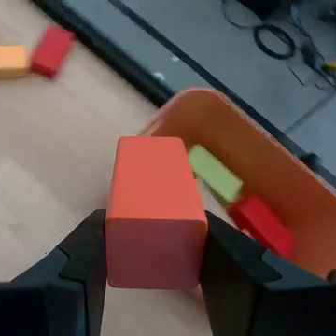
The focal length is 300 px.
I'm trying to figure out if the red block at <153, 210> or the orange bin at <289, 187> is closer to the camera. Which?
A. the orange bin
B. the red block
B. the red block

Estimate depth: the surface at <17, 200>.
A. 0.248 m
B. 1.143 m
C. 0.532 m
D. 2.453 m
A. 0.248 m

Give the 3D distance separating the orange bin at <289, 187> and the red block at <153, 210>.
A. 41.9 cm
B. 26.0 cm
B. 26.0 cm

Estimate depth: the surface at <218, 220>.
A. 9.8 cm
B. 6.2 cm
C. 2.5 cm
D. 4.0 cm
A. 9.8 cm

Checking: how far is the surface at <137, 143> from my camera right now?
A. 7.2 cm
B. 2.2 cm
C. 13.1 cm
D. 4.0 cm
C. 13.1 cm

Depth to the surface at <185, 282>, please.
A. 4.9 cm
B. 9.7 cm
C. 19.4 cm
B. 9.7 cm

